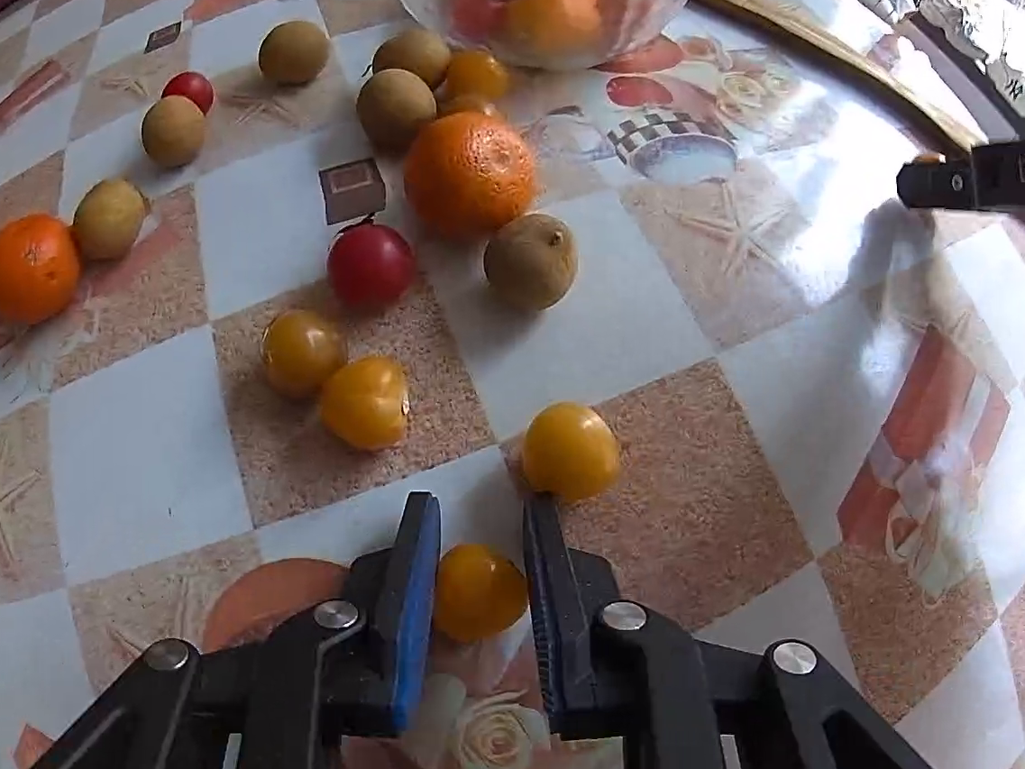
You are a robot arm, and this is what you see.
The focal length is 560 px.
Prompt: How much jaw opening does the red cherry tomato at 369,260 require?
(A) 4 centimeters (B) 1 centimeter (C) 7 centimeters (D) 2 centimeters
Response: (D) 2 centimeters

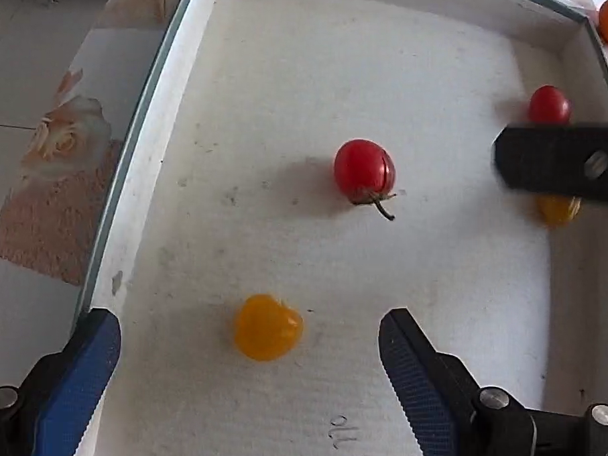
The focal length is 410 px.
Prompt: How much jaw opening does the yellow-orange tomato at 269,328 require?
Response: 2 centimeters

